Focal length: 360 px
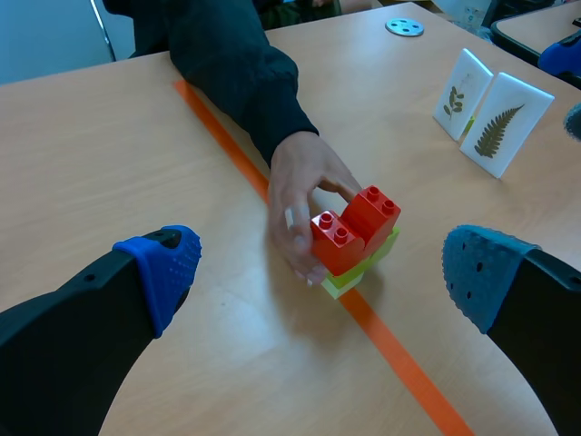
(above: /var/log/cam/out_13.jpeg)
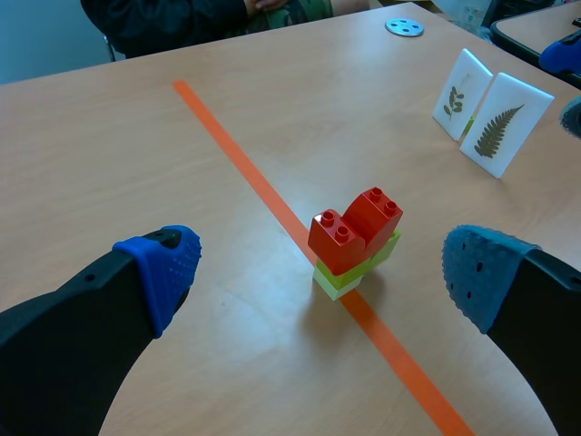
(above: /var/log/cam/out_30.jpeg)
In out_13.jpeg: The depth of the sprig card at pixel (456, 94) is 18.6 inches.
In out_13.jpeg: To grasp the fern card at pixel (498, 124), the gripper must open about 2.4 inches.
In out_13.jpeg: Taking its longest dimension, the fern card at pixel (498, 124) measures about 4.1 inches.
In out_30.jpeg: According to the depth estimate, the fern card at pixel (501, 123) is 16.1 inches from the camera.
